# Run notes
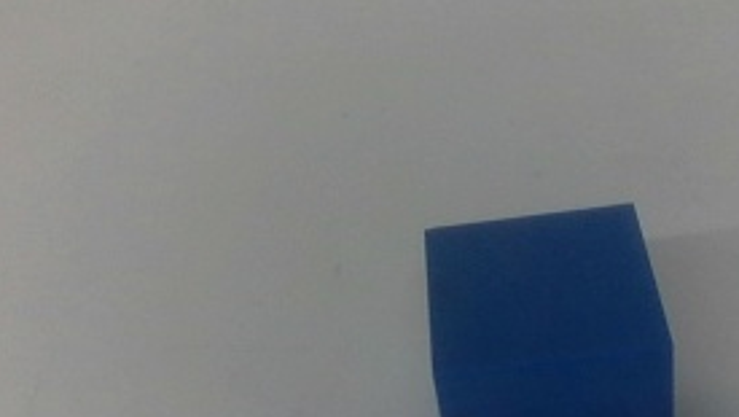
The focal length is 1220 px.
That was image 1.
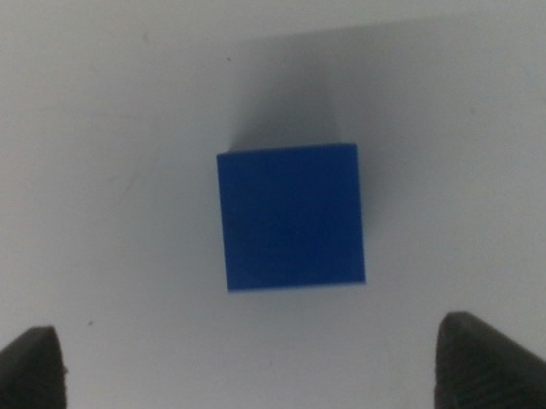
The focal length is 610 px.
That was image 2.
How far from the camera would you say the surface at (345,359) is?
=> 25.6 cm
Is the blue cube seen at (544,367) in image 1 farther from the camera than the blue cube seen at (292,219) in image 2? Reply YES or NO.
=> YES
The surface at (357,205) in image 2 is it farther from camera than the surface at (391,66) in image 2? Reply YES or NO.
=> NO
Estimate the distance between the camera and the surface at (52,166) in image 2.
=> 24.7 cm
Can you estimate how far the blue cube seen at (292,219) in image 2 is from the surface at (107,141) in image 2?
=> 9.3 cm
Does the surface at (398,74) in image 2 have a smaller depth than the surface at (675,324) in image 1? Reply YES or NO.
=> YES
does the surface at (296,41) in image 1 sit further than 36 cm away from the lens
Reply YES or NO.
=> YES
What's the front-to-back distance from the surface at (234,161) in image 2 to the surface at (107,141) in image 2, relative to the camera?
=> 4.4 cm
